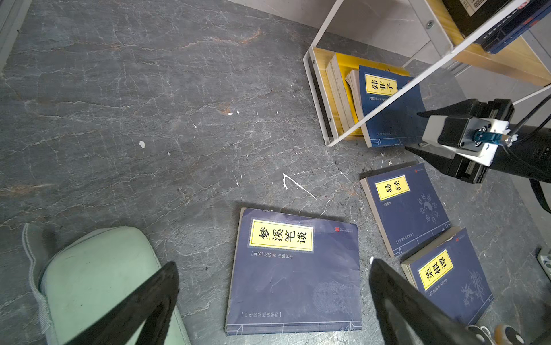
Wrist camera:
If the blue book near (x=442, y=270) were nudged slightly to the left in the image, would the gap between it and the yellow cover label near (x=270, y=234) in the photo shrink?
Yes.
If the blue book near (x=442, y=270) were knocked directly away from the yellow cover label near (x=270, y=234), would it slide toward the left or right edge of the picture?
Right.
